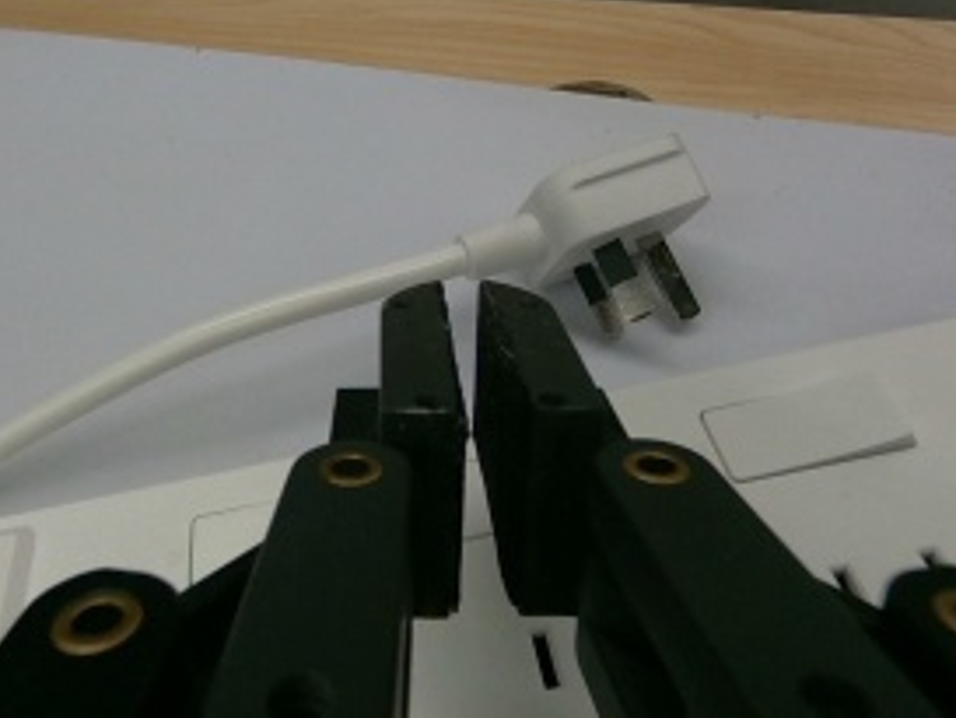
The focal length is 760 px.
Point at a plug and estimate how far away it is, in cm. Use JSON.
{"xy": [611, 201], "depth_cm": 15.5}
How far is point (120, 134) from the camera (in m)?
0.264
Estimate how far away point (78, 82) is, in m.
0.295
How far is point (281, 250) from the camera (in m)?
0.211
